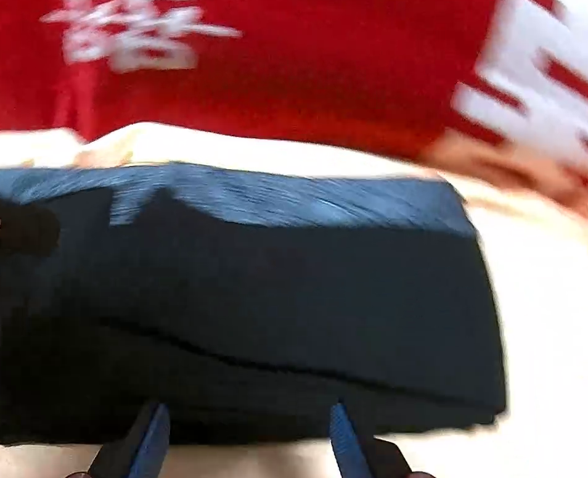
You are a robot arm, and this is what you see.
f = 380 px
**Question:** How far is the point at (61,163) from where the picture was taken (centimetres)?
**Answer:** 29.8 centimetres

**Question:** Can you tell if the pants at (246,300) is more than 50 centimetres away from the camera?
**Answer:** no

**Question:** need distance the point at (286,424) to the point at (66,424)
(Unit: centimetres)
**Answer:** 12.8 centimetres

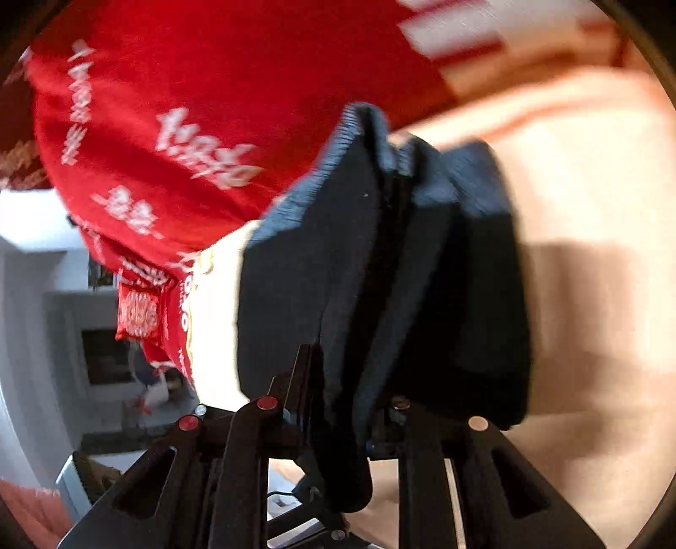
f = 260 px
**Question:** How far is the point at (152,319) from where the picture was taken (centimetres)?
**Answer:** 142.0 centimetres

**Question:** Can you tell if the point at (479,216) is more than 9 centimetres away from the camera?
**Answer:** yes

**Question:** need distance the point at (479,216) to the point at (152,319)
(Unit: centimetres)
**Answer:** 183.5 centimetres

